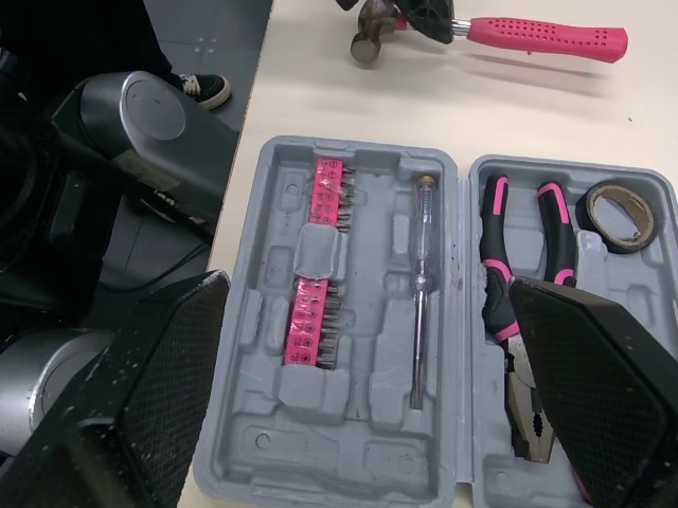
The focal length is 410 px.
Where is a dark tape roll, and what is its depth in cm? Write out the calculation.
Pixel: (612, 191)
Edge pixels: (587, 192), (649, 244)
Apparent size = √((649 − 587)² + (244 − 192)²) = 81 px
Actual size ≈ 4.5 cm
Distance = focal length × actual size ÷ apparent size = 410 × 4.5 ÷ 81 = 22.8 cm
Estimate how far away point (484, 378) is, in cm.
20.7
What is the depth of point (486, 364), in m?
0.209
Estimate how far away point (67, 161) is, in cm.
29.2
